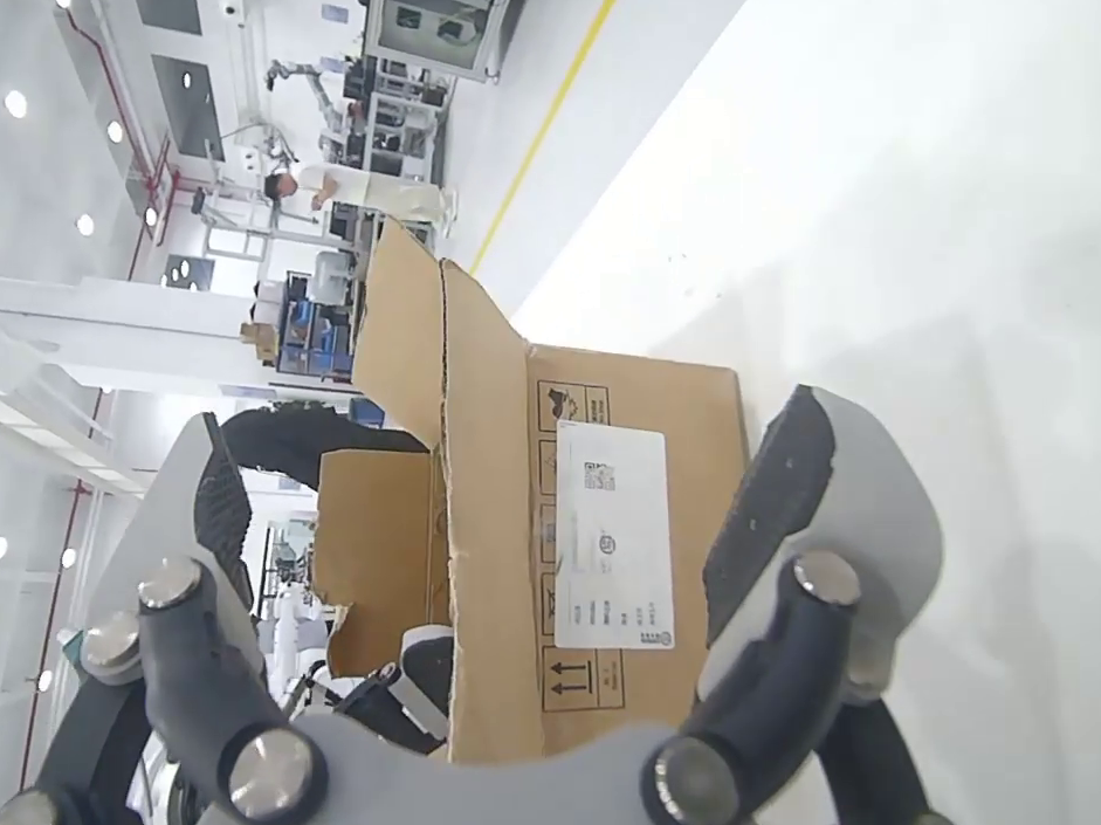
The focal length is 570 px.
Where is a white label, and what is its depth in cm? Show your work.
Position in the image: (614, 585)
Edge pixels: (614, 426), (614, 648)
Apparent span = 648 − 426 = 222 px
Real span ≈ 11.9 cm
Depth = focal length × real span / apparent span = 570 × 11.9 / 222 = 30.6 cm
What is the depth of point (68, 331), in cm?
620.8
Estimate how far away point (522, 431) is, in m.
0.295
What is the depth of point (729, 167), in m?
0.418
